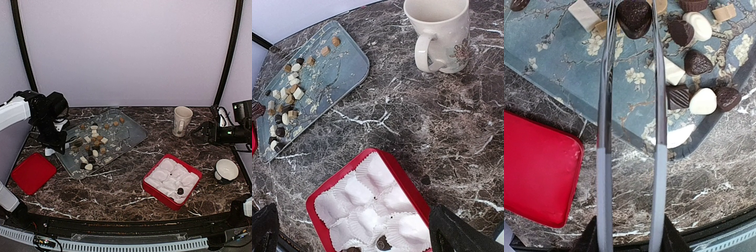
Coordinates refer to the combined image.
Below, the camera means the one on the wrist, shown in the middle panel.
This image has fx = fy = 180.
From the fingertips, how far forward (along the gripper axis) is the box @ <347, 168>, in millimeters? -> roughly 183 millimeters
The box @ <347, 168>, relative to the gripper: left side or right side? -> left
